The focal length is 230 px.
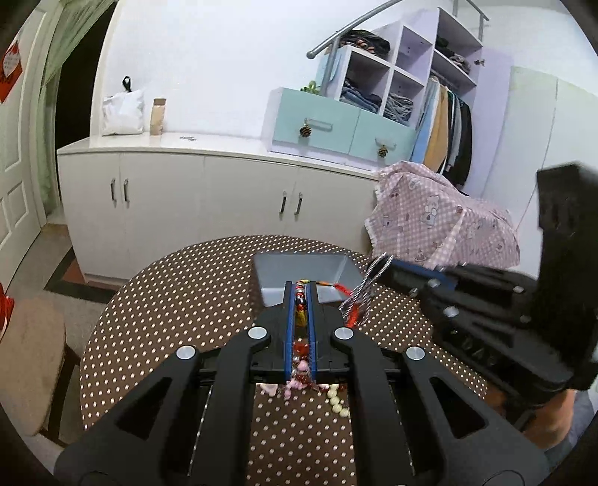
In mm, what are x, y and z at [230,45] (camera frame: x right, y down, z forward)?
(-371, -990, 897)

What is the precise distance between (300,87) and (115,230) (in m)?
1.204

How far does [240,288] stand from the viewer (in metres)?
0.318

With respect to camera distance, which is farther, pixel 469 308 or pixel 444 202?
pixel 444 202

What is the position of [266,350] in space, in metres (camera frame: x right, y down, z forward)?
(-0.012, 0.041, 0.072)

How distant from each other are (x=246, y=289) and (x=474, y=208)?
904mm

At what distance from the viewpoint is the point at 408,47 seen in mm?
929

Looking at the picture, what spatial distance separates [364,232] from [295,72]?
96.1cm

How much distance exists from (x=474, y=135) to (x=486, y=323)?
60.85 inches

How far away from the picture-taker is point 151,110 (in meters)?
0.951

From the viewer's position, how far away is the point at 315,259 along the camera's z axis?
1.062ft

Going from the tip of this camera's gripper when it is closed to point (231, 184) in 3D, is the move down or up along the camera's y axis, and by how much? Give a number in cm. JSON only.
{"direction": "up", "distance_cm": 21.8}

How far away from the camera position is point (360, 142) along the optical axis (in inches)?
39.93

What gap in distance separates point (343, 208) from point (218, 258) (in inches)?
30.74

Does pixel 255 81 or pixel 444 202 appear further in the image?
pixel 255 81

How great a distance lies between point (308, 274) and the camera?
1.100ft

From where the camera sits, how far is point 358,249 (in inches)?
47.31

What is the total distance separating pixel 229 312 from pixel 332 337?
0.766ft

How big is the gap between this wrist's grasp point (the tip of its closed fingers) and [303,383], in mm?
144

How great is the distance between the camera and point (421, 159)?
1042 mm

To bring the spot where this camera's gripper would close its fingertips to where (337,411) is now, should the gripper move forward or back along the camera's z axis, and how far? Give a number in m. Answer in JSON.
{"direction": "forward", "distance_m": 0.049}

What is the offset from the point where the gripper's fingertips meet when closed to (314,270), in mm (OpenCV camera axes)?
(20, 22, 204)

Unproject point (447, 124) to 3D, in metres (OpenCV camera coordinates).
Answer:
(0.797, -0.579, 0.976)

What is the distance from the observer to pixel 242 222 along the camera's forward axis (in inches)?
37.76

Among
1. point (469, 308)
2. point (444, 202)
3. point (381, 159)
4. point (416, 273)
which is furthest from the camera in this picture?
point (381, 159)

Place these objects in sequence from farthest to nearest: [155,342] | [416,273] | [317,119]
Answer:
[317,119], [155,342], [416,273]
